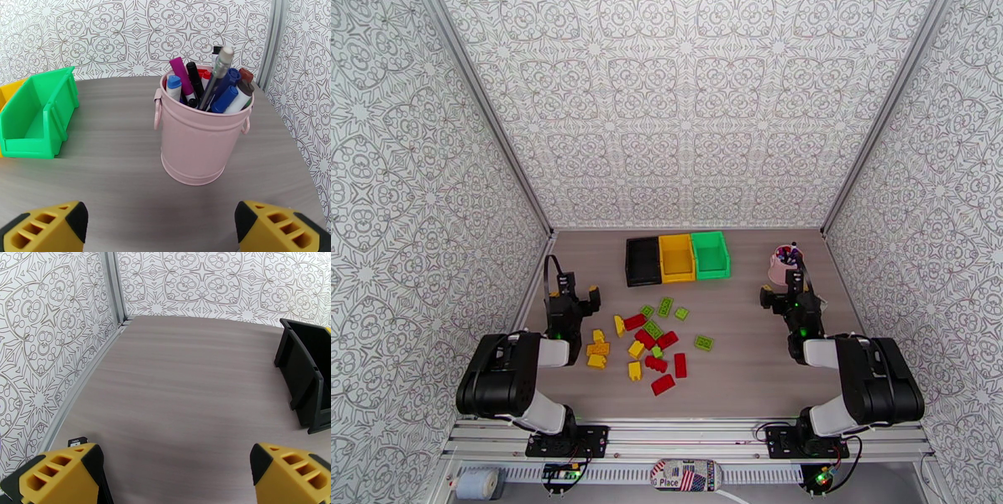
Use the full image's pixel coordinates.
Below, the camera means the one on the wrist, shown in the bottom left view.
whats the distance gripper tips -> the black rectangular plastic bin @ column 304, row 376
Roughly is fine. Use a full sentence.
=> From the fingertips, the distance to the black rectangular plastic bin @ column 304, row 376 comes to 20 centimetres.
